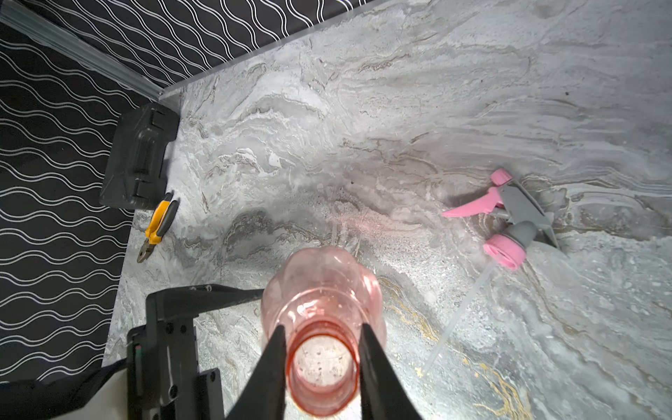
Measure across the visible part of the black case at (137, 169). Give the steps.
Physical size ~ 23.5 cm
Endpoints: (128, 208), (153, 103)
Size in pixels = sqrt((153 - 128)**2 + (208 - 103)**2) = 108 px
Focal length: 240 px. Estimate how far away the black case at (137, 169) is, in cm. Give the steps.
Depth = focal length * physical size / size in pixels = 240 * 23.5 / 108 = 52.2 cm
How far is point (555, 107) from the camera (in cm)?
23.8
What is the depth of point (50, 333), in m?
0.538
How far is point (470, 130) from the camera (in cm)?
27.2
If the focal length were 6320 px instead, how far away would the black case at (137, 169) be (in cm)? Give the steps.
Depth = focal length * physical size / size in pixels = 6320 * 23.5 / 108 = 1375.2 cm
